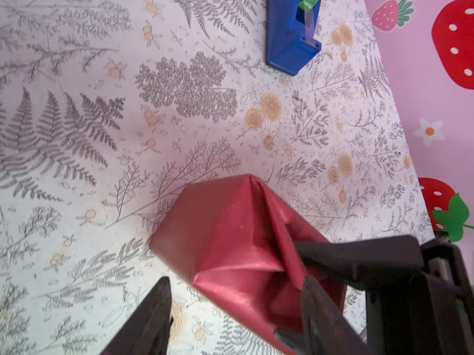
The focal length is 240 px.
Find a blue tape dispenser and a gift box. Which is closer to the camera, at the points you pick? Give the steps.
Blue tape dispenser: at (294, 3), depth ~ 34.3 cm
Gift box: at (230, 229), depth ~ 15.3 cm
Compare the depths: 15.3 < 34.3
Answer: gift box
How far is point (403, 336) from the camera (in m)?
0.155
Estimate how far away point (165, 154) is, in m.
0.274
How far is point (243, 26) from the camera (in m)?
0.364
